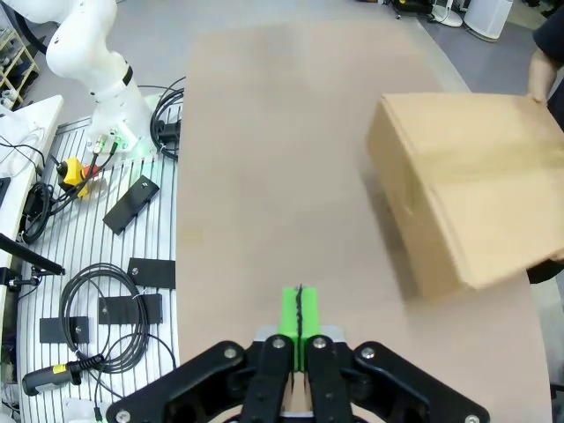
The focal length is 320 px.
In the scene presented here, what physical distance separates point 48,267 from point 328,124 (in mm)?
621

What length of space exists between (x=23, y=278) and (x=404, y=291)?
0.883 m

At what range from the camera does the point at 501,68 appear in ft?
6.507

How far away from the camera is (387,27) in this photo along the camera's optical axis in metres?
0.741

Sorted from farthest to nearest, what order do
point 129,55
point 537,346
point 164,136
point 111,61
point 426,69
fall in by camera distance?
point 129,55, point 164,136, point 426,69, point 111,61, point 537,346

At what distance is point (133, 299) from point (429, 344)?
21.43 inches

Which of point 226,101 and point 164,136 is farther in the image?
point 164,136

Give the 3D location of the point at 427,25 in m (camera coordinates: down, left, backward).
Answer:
(-1.688, -1.266, -2.171)

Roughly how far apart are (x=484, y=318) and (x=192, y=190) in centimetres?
53.4

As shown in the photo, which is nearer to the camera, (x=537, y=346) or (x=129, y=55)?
(x=537, y=346)

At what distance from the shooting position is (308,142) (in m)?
0.563

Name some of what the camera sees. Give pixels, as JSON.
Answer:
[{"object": "box", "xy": [463, 199]}]

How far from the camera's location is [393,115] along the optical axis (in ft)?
1.259

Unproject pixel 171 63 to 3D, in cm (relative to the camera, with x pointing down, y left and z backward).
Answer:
(-115.8, 82.8, -204.6)

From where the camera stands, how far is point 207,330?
16.92 inches

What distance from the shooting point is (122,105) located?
2.140 ft

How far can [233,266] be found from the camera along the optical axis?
470 mm

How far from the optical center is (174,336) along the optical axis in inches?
22.24
